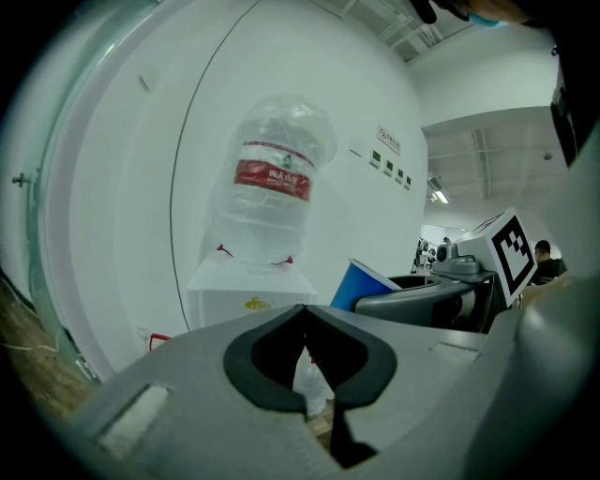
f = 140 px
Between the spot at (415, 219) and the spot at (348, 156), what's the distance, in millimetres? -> 860 mm
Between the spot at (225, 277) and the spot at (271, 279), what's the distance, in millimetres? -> 106 mm
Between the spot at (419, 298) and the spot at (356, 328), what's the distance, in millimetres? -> 50 mm
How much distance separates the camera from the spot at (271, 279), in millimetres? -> 328 mm
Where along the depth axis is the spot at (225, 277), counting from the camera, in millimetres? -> 285 mm
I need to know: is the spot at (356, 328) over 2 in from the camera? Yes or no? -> Yes
